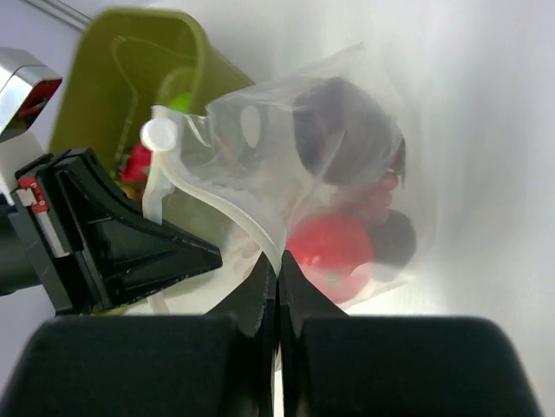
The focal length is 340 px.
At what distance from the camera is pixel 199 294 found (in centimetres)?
24.7

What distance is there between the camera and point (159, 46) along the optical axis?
52.2 cm

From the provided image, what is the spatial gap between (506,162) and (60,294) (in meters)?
0.41

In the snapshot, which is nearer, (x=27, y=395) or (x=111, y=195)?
(x=27, y=395)

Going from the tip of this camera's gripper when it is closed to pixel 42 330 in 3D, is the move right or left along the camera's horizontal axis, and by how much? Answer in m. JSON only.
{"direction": "left", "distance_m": 0.023}

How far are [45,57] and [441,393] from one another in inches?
36.54

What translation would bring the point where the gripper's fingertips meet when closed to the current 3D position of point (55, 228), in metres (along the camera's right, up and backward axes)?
(-0.122, 0.010, -0.034)

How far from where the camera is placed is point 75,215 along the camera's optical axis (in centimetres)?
19.1

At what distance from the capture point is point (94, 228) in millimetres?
201

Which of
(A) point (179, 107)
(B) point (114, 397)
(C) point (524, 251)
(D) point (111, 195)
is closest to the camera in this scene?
(B) point (114, 397)

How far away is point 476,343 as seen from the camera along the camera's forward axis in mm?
33

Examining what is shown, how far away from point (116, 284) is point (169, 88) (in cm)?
47.4

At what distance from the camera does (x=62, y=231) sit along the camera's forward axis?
0.18 metres

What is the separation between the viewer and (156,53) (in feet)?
1.77

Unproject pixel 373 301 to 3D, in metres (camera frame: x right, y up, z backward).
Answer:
(0.107, -0.102, -0.392)

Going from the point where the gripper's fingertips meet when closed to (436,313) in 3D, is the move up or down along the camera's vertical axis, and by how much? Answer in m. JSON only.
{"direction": "down", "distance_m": 0.091}

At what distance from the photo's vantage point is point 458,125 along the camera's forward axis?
378 mm

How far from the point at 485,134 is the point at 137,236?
1.181ft

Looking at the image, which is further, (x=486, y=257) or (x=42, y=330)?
(x=486, y=257)

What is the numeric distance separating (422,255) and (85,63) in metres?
0.54

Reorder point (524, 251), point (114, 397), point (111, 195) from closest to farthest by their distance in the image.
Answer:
point (114, 397)
point (111, 195)
point (524, 251)

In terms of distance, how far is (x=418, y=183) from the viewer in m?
0.38

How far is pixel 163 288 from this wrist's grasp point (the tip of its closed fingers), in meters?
0.11

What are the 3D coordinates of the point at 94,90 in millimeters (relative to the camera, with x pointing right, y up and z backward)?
(-292, 190, -527)

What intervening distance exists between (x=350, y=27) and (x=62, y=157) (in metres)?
0.40

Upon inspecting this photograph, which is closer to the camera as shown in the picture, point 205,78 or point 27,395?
point 27,395

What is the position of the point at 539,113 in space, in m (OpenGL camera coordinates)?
(0.263, 0.100, -0.341)
